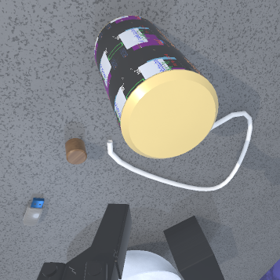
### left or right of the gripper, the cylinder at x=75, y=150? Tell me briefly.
left

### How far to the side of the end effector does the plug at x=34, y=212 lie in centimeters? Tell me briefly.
Just about 18.5 centimetres left.

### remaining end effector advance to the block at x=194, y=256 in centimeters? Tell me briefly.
16.3 centimetres forward.

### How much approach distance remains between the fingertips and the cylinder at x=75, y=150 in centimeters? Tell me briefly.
Estimated 14.5 centimetres.

